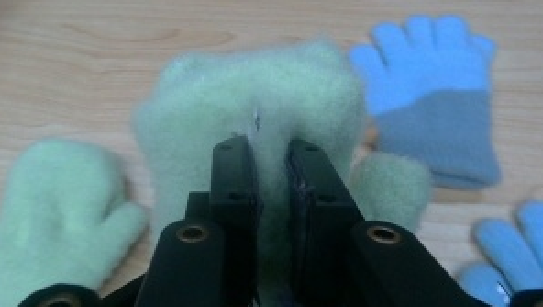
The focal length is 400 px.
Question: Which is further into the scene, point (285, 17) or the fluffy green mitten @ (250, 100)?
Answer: Point (285, 17)

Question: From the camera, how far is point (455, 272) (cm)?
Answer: 20.1 centimetres

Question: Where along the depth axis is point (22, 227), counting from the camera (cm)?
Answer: 19.4 centimetres

